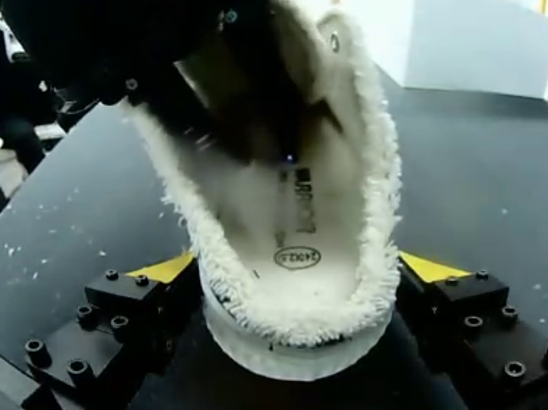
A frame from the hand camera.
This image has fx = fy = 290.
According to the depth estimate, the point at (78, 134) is 251 millimeters from the camera.
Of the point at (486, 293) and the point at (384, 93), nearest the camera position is the point at (486, 293).
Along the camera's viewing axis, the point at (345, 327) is 72 millimeters out.
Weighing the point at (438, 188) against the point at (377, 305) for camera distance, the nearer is the point at (377, 305).
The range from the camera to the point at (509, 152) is 199 millimeters.
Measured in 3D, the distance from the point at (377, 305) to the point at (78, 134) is 306 millimeters.
